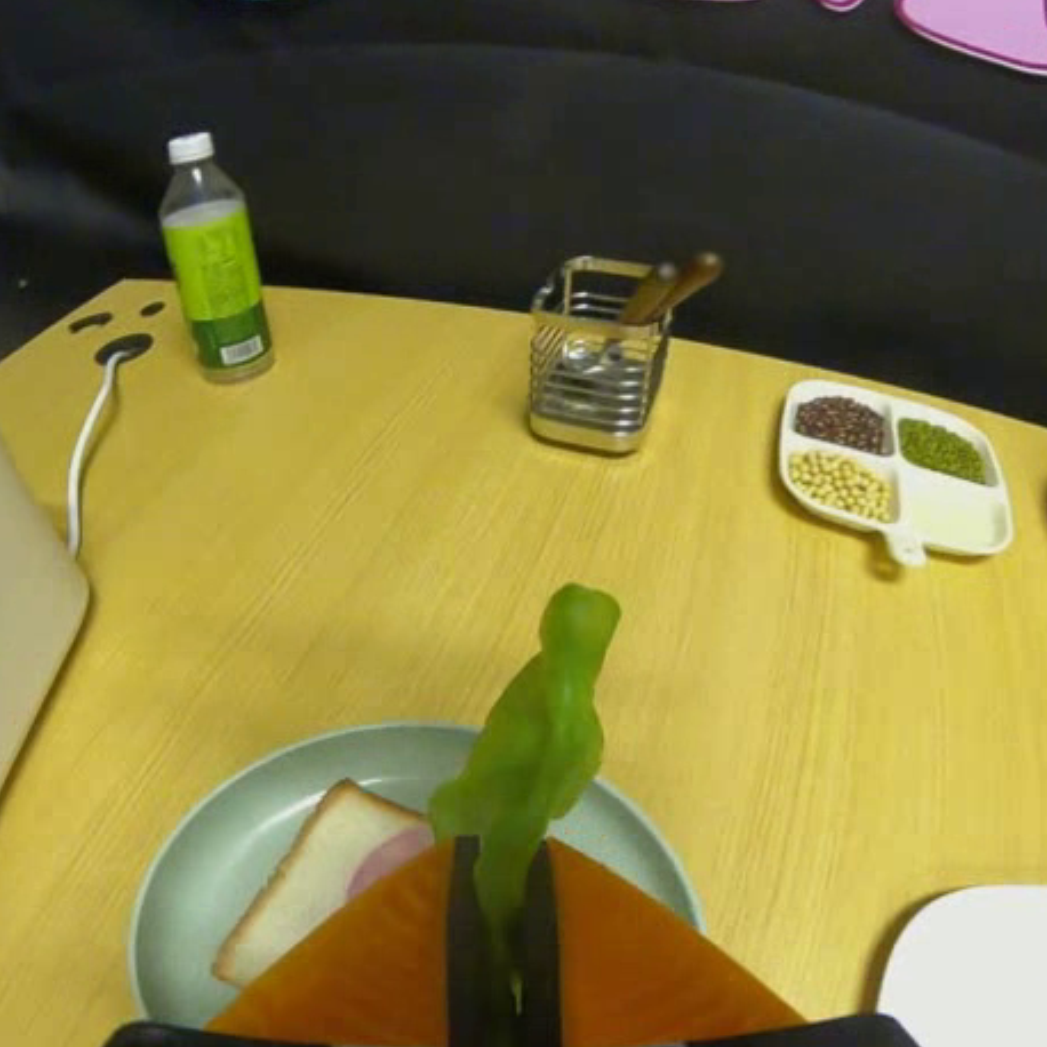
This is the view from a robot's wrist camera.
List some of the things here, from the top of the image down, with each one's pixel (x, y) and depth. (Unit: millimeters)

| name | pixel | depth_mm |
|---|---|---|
| green bottle | [204, 222] | 438 |
| metal wire basket | [595, 378] | 434 |
| white divided tray | [933, 510] | 414 |
| light green plate | [211, 867] | 245 |
| bread slice | [309, 885] | 236 |

